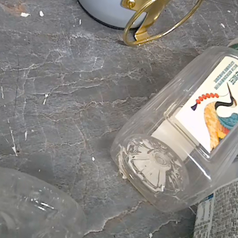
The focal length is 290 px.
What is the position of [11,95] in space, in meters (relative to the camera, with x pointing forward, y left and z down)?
(0.200, 0.076, -0.015)

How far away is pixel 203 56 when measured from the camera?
0.205 m

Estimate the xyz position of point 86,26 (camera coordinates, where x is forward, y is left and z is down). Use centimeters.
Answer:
(25.6, 3.0, -7.4)

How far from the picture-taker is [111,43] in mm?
257

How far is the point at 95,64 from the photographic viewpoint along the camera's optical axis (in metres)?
0.240

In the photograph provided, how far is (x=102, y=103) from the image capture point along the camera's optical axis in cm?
22.6

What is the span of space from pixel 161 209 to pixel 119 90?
0.092 metres

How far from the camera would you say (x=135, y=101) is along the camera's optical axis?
23.9cm

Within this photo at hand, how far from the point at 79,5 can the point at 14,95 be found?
0.107m

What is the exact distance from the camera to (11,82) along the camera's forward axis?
0.671 ft

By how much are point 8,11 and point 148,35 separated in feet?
0.402

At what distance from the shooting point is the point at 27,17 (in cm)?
23.7

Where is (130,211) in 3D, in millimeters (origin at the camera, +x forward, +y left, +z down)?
(195, -7, 57)

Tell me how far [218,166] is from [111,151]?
0.231 ft

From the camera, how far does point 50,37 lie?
236 millimetres

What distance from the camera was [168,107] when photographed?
0.168 m

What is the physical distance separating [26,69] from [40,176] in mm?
78
